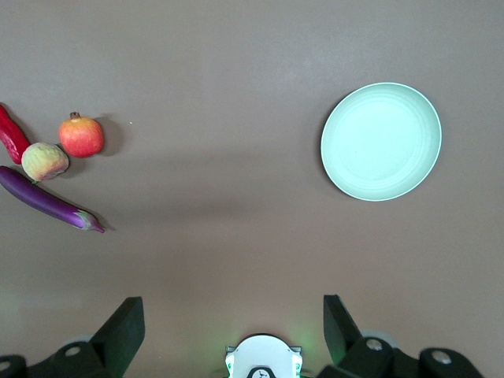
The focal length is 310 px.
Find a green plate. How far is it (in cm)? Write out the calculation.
Position in the image: (380, 146)
Edge pixels: (321, 141), (440, 141)
Size in pixels = 440 - 321 = 119 px
Real size ≈ 22.5 cm
Distance = focal length × real size / size in pixels = 310 × 22.5 / 119 = 58.6 cm
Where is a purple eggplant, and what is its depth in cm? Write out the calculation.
Position in the image: (18, 185)
Edge pixels: (44, 213), (54, 196)
Size in pixels = √((54 - 44)² + (213 - 196)²) = 20 px
Real size ≈ 4.0 cm
Distance = focal length × real size / size in pixels = 310 × 4.0 / 20 = 62.0 cm
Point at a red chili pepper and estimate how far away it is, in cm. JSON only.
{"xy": [14, 141], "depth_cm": 61.8}
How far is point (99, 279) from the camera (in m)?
0.724
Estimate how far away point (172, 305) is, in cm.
73.1
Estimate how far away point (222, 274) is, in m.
0.699
